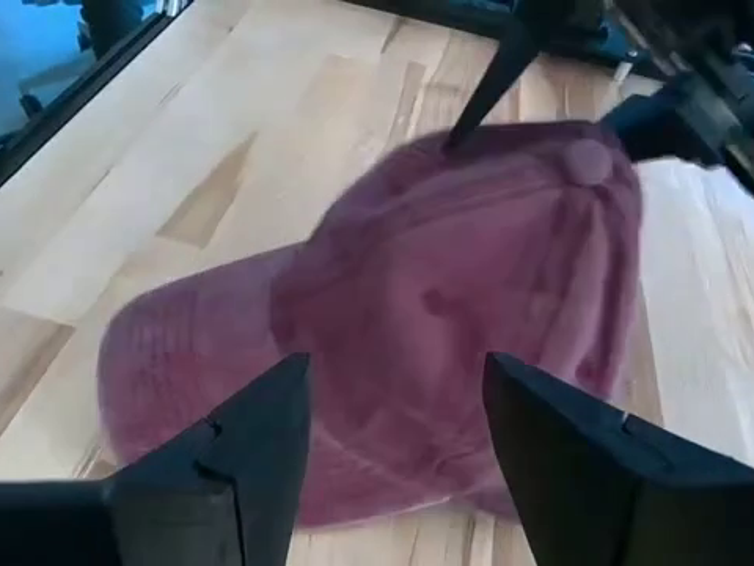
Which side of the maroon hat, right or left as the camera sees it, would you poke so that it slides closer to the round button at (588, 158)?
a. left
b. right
a
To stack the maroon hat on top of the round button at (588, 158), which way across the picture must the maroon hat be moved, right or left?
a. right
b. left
a
